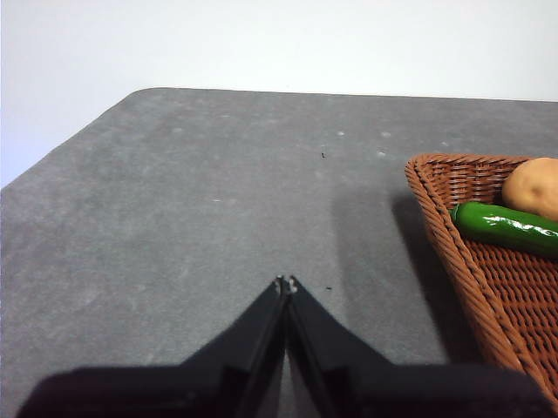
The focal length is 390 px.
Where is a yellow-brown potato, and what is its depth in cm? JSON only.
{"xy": [536, 186], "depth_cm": 32.5}
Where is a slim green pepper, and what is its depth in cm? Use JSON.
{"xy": [506, 226], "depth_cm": 32.6}
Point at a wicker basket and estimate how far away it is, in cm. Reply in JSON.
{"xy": [488, 297], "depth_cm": 21.9}
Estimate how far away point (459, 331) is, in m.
0.278
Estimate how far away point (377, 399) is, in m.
0.052
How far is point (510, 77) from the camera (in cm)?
73.0
